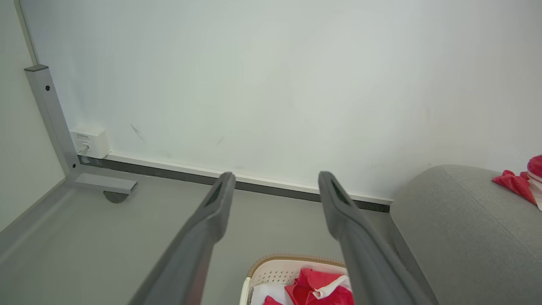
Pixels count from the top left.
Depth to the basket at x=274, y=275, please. 45.5 cm, roughly.
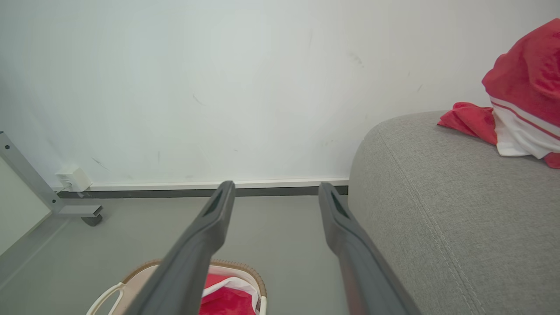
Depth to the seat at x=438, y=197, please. 24.8 cm, roughly.
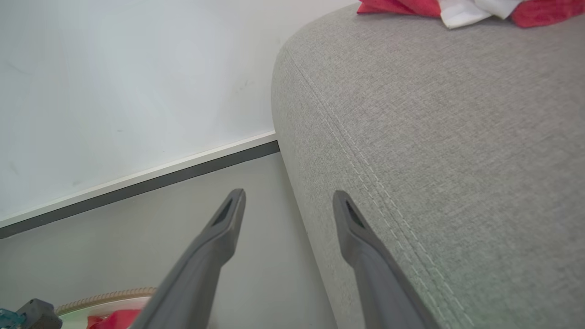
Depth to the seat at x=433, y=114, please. 12.8 cm, roughly.
